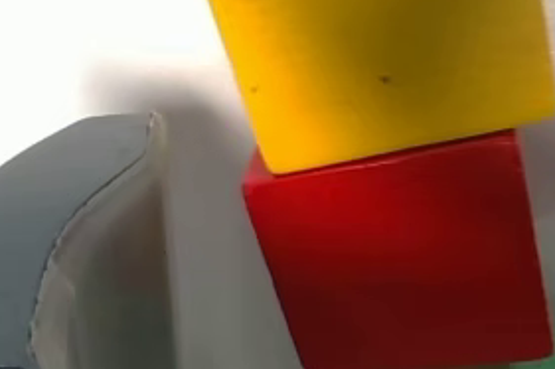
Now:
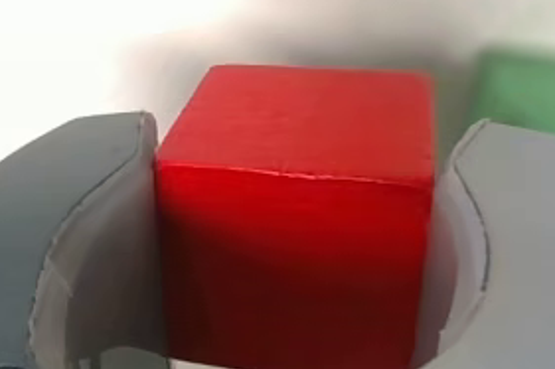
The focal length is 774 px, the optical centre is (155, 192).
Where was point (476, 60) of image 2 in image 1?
hidden
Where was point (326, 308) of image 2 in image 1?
moved
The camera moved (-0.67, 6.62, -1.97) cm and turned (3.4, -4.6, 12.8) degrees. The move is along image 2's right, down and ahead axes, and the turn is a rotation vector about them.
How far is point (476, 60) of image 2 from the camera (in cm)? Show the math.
Same point in image 1: hidden, so can't triangulate
Estimated depth ≈ 18.9 cm
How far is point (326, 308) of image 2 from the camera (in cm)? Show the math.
Same point in image 1: it moved, so can't triangulate
Estimated depth ≈ 11.6 cm
